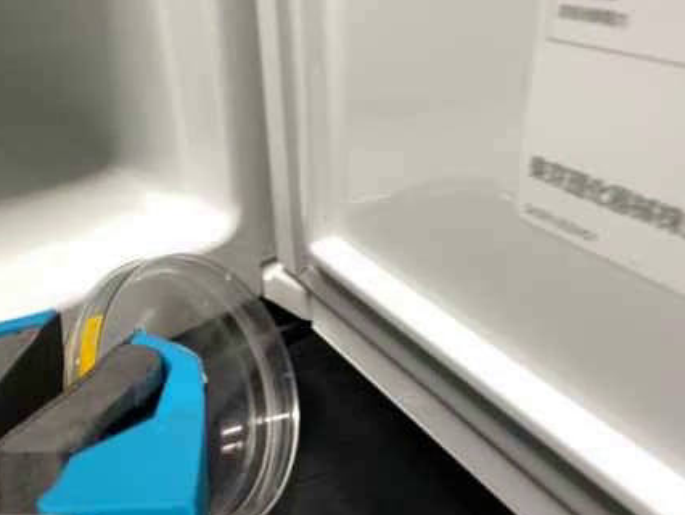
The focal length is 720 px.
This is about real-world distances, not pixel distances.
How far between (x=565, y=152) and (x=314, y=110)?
0.09 metres

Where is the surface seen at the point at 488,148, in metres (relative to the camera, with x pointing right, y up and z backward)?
(0.033, 0.024, -0.167)

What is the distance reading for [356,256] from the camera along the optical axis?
222mm

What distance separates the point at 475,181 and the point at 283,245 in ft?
0.31

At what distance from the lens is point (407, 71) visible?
0.594 ft

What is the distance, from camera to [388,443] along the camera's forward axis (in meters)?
0.25

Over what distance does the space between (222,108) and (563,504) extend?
161mm

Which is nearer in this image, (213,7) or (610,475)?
(610,475)

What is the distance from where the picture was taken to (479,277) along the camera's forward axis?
18.2cm

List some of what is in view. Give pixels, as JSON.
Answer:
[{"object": "clear petri dish", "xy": [245, 404]}]

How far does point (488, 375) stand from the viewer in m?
0.18

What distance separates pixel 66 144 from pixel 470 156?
231mm

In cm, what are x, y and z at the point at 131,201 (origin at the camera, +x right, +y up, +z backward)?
(-8.4, 2.2, -28.3)

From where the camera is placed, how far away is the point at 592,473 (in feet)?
0.52

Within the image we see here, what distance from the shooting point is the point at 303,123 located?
0.720 feet

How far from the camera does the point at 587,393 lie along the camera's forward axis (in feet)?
0.54

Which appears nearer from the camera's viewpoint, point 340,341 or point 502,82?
point 502,82
